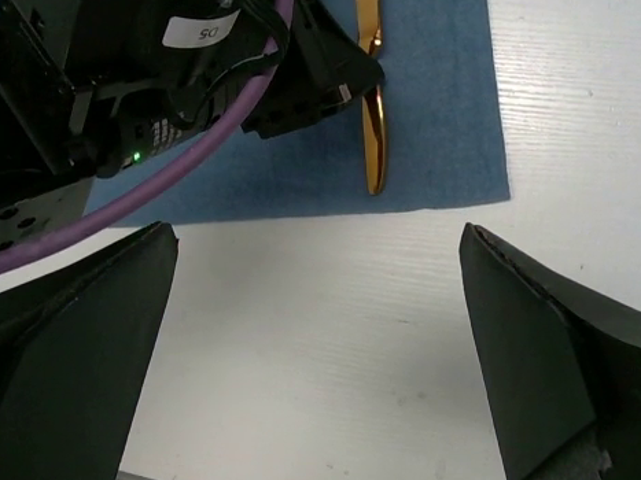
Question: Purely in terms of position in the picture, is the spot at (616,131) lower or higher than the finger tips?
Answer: higher

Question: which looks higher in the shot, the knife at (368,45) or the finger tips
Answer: the knife at (368,45)

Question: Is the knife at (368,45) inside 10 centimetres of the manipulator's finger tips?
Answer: nope

